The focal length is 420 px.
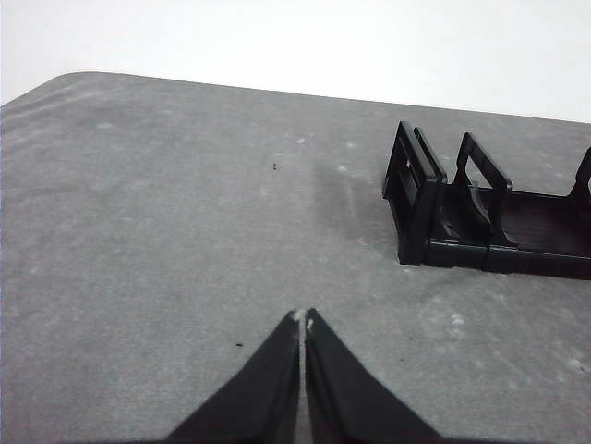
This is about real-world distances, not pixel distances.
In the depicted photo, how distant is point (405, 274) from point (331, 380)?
0.257 metres

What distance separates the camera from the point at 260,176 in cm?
44.2

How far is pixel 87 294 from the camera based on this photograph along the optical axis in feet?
0.913

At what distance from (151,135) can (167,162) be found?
7.7cm

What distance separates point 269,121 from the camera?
1.904ft

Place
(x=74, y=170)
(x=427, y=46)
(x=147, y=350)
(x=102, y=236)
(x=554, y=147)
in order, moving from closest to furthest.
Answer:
(x=147, y=350), (x=102, y=236), (x=74, y=170), (x=554, y=147), (x=427, y=46)

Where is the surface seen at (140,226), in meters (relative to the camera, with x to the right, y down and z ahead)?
(-0.134, 0.003, 0.348)

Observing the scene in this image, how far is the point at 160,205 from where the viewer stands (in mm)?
377

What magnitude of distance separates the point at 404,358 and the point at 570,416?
0.311 ft

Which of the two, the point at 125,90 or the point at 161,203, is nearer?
the point at 161,203

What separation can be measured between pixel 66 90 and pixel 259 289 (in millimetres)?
499

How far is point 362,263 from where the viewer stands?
33.5cm

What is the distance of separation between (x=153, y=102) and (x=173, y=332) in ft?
1.437

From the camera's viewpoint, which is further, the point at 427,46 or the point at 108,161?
the point at 427,46

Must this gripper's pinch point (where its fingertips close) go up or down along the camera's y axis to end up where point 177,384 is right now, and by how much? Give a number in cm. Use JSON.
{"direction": "down", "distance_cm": 5.9}

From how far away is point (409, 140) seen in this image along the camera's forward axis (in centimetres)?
35.7

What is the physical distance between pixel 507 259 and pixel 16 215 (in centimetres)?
40.0

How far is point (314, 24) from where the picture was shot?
652 mm

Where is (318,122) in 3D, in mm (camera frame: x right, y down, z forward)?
(22, -141, 595)

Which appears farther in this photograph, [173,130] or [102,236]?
[173,130]

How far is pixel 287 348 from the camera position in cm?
9.7

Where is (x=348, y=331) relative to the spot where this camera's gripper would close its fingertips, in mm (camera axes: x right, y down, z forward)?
(29, 42, 150)

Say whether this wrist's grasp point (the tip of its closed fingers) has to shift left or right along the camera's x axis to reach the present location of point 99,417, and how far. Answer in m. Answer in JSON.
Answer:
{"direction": "left", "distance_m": 0.102}

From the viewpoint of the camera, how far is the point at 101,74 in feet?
2.244

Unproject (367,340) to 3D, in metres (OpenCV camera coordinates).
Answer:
(0.042, 0.076, 0.268)

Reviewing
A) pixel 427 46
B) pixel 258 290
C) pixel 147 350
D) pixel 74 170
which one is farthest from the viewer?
pixel 427 46

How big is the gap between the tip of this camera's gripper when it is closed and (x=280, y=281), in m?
0.185
